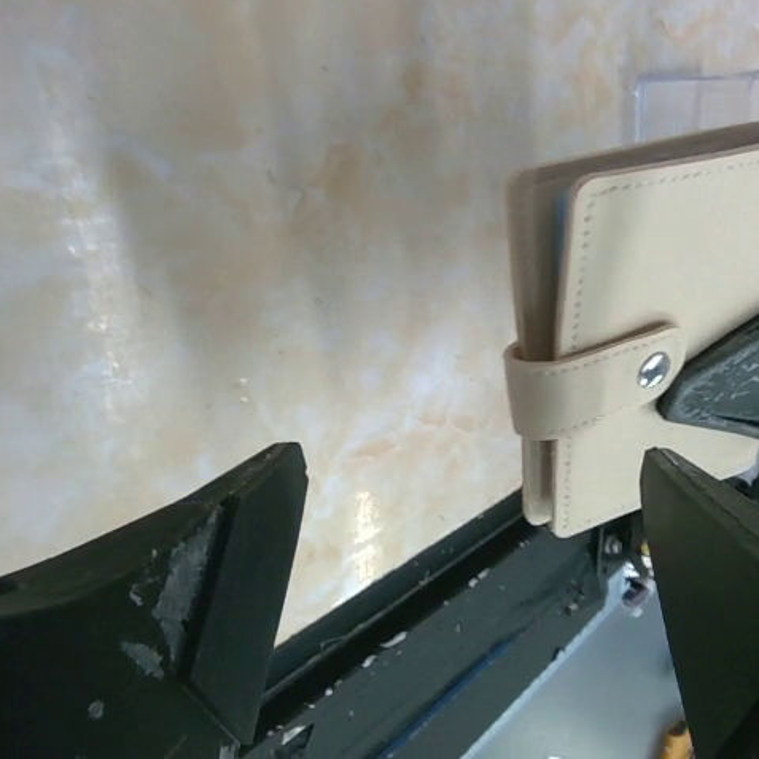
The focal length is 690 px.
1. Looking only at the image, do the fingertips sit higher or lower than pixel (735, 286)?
lower
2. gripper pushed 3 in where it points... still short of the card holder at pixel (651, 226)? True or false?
false
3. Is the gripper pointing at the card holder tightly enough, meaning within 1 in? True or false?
false
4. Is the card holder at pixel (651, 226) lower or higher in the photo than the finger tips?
higher
